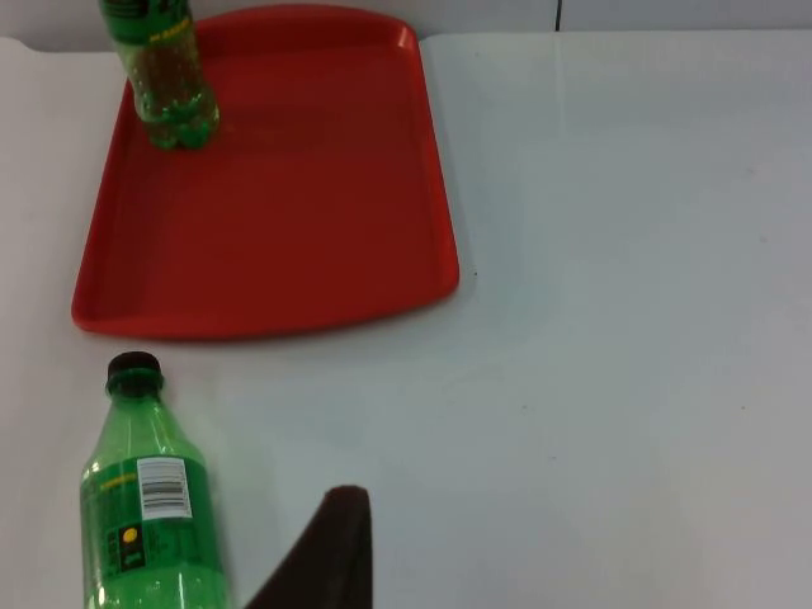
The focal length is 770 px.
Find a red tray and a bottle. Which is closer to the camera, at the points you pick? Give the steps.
Red tray: at (306, 222), depth ≈ 57.2 cm
Bottle: at (150, 555), depth ≈ 35.8 cm
Depths: 35.8 < 57.2
Answer: bottle
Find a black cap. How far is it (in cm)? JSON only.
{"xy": [136, 360], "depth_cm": 44.4}
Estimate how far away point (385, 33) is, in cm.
71.9
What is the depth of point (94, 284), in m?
0.53
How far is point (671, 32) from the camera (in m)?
0.72
